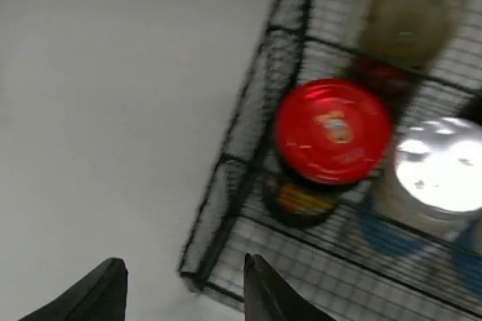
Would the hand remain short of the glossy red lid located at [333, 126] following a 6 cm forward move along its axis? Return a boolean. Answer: True
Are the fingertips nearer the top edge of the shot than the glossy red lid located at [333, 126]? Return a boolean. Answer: False.
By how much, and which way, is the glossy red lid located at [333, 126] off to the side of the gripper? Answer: Best guess: 3.2 in to the right.
